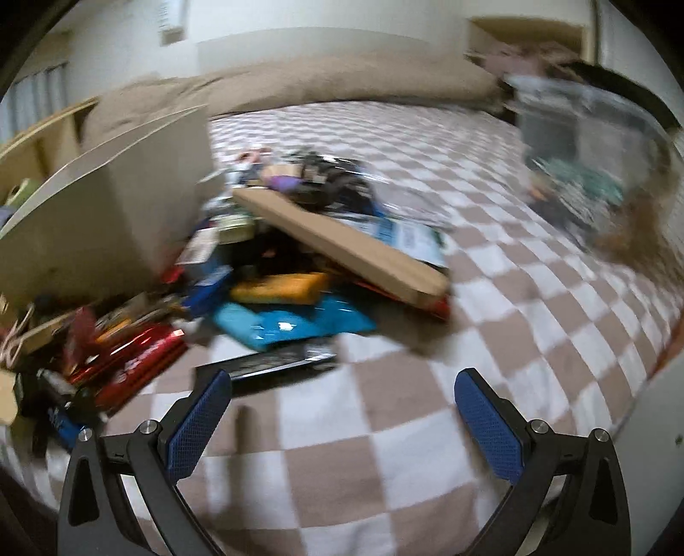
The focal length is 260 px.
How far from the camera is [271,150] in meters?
0.345

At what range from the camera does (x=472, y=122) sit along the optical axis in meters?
0.708

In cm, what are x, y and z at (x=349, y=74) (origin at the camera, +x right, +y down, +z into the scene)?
(1.6, -80.6, 72.1)

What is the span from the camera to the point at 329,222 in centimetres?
16.2

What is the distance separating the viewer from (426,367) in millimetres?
127

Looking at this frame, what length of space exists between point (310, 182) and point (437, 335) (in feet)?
0.456

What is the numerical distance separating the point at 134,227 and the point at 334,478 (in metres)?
0.194

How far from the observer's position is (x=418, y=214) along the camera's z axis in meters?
0.212

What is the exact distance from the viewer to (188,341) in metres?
0.145

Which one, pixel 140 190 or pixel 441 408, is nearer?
pixel 441 408

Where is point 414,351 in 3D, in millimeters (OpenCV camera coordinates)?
(37, 30, 135)

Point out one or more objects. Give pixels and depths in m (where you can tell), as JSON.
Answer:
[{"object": "black lighter", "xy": [274, 364], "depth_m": 0.126}, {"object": "clear plastic container", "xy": [599, 170]}]

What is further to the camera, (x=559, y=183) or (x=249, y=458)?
(x=559, y=183)

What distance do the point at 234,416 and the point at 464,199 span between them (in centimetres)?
31.2

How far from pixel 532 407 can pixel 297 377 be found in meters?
0.126

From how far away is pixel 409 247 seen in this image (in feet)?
0.557

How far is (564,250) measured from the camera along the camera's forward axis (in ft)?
0.697

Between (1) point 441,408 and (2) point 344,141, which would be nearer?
(1) point 441,408
